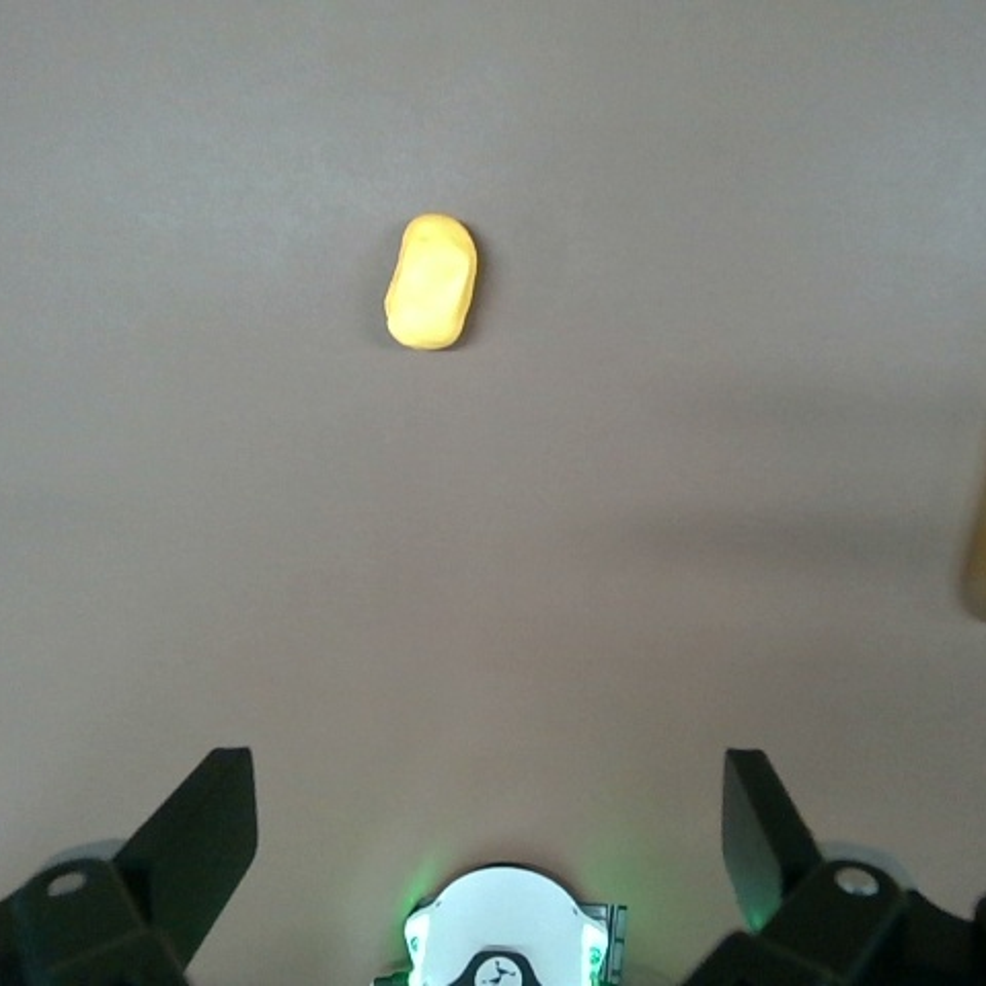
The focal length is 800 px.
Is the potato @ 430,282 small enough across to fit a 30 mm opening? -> No
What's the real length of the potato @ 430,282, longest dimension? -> That's around 0.094 m.
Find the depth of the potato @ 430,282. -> 0.543 m from the camera.
